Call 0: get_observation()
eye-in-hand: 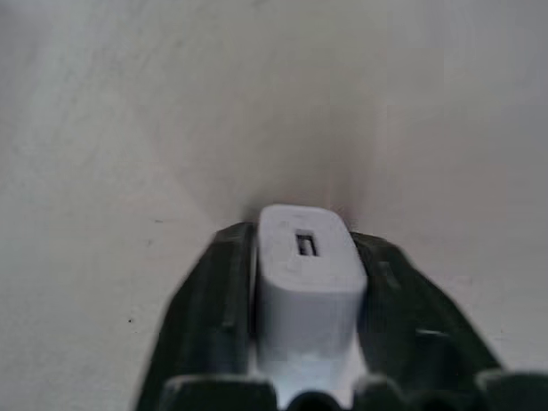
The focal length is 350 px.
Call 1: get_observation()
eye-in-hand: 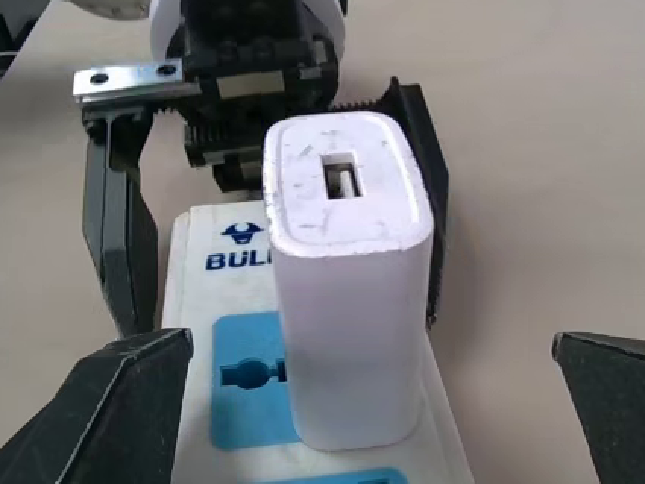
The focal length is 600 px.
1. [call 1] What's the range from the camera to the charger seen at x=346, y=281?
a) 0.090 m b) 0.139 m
a)
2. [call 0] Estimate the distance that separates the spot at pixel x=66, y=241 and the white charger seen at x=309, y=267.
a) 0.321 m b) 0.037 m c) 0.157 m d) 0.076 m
d)
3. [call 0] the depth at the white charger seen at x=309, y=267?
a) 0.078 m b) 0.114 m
a)
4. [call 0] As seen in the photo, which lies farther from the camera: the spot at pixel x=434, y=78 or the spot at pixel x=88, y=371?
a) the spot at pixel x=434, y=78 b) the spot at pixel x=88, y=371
b)
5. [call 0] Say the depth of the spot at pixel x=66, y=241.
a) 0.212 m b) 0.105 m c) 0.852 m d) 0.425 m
b)
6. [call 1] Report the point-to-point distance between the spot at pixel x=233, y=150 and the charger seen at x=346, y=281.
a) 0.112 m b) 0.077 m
a)
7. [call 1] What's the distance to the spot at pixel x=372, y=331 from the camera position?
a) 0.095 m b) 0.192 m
a)
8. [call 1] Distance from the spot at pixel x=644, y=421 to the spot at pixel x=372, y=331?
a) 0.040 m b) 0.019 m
a)
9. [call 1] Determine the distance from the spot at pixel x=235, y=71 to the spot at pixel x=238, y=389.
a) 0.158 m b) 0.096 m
b)
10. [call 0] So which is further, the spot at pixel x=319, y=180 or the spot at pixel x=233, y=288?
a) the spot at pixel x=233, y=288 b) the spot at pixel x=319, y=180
b)
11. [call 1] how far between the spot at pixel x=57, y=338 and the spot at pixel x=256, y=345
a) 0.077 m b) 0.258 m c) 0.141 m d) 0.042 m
a)
